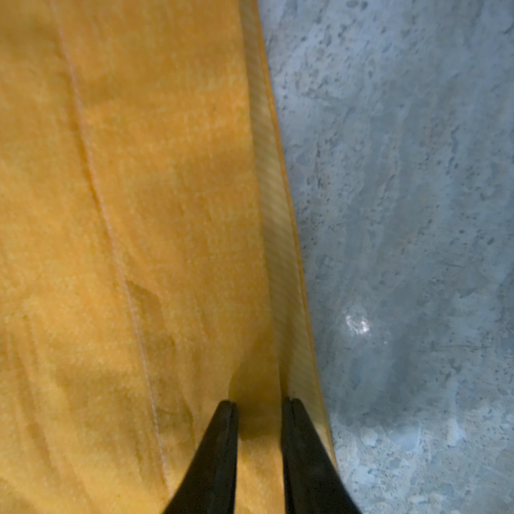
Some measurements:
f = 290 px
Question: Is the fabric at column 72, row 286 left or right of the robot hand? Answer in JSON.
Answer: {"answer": "left"}

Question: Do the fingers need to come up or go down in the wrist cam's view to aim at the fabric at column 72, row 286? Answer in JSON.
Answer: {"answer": "up"}

